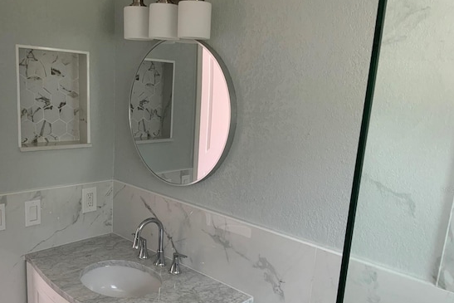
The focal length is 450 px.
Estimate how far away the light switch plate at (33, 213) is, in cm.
198.6
